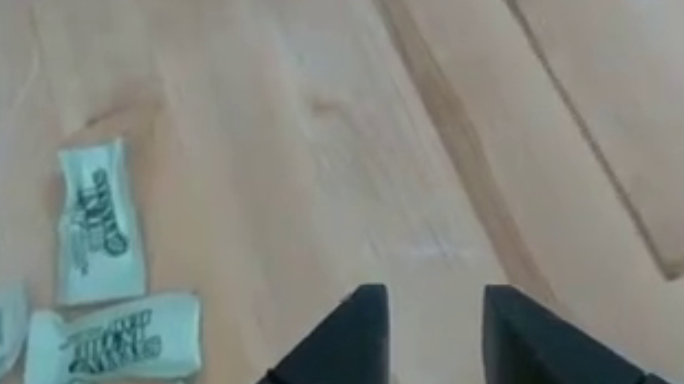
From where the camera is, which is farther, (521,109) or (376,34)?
(376,34)

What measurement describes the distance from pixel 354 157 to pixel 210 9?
0.091 metres

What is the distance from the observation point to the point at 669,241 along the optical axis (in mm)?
216

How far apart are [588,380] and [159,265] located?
0.665 feet

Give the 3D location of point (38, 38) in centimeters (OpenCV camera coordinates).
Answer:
(-12.6, -6.4, 30.5)

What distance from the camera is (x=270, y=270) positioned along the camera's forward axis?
0.804 ft

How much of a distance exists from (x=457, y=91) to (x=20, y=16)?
0.191 m

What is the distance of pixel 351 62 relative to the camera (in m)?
0.266

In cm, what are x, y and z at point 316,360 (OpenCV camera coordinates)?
(-0.3, 1.8, 7.9)

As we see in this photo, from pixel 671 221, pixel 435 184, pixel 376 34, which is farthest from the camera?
pixel 376 34

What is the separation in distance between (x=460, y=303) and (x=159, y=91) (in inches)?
5.58

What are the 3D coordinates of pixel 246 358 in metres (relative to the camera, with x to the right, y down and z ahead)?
(-0.031, 0.054, 0.236)

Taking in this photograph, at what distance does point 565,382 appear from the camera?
7.3cm

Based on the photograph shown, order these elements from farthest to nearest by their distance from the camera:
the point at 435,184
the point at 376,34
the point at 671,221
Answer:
the point at 376,34
the point at 435,184
the point at 671,221

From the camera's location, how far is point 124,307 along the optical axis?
250 mm

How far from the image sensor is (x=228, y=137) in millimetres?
267

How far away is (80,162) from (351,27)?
11.4 centimetres

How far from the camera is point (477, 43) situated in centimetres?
25.6

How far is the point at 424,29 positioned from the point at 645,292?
12.0 centimetres

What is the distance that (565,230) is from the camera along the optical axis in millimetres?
225

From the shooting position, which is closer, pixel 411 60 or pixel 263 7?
pixel 411 60

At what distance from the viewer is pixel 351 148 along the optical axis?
25.4 cm

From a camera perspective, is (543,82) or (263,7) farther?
(263,7)
